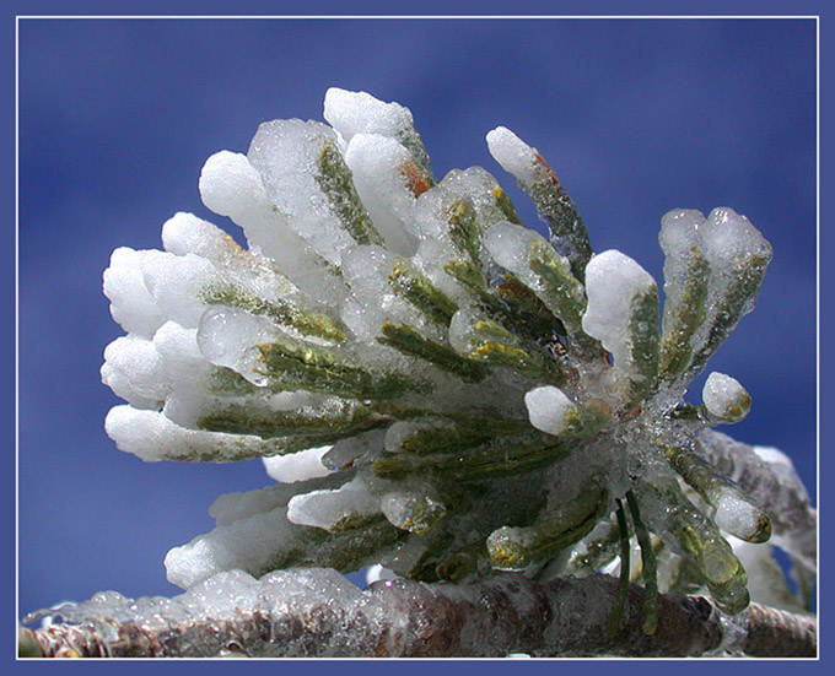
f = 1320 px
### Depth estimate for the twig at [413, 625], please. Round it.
13 cm.

